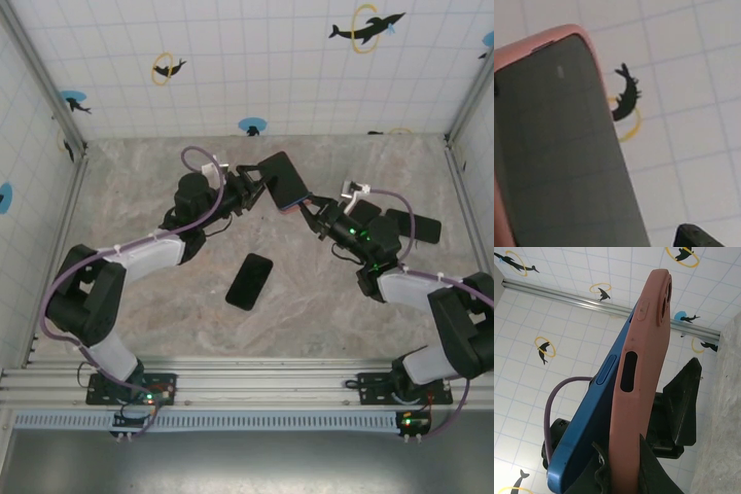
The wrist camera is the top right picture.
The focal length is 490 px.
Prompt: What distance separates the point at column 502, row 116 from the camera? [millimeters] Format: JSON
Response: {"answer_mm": 77}

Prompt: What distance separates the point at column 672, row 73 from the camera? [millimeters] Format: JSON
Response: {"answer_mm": 719}

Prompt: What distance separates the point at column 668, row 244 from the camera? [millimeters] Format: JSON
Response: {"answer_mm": 699}

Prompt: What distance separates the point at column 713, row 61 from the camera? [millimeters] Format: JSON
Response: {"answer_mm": 722}

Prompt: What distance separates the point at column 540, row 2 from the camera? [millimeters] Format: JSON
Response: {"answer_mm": 722}

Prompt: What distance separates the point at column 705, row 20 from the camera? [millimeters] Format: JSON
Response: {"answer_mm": 727}

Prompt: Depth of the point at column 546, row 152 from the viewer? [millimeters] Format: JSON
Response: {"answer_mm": 90}

